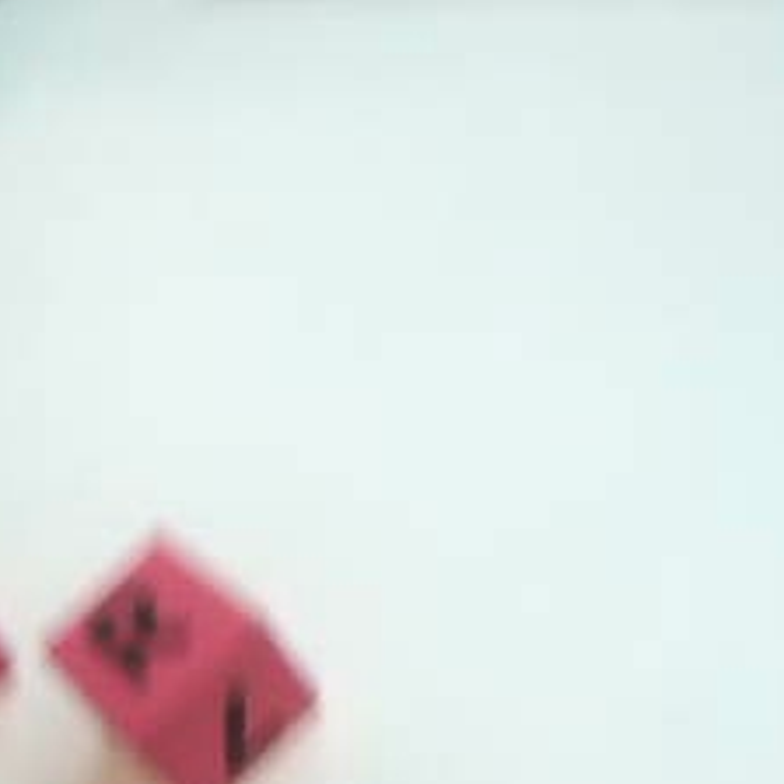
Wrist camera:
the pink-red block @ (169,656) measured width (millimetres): 64
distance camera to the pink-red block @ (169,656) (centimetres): 44
